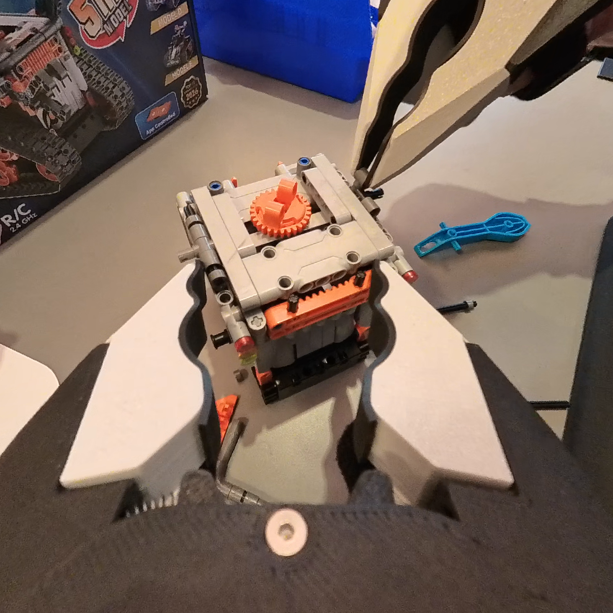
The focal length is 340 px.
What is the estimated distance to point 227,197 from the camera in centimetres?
15.9

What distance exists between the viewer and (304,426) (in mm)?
212

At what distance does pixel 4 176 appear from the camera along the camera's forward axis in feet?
0.783

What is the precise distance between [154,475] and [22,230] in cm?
31.4

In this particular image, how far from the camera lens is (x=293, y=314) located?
0.456 feet

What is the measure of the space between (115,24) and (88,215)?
148 millimetres

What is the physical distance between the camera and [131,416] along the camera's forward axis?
69mm

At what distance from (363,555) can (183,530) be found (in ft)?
0.085

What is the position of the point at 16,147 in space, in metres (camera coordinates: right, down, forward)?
(-0.214, -0.118, 0.234)

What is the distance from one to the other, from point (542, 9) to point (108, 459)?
0.608ft

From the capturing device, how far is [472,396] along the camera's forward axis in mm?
77

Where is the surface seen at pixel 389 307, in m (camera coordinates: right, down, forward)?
(0.025, 0.000, 0.105)

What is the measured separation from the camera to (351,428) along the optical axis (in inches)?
8.40

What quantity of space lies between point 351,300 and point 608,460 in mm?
174

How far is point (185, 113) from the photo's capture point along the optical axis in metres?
0.350

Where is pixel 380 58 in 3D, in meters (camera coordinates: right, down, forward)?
(0.032, -0.111, 0.149)

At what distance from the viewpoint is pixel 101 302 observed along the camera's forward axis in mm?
246

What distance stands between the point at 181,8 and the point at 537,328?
15.41 inches
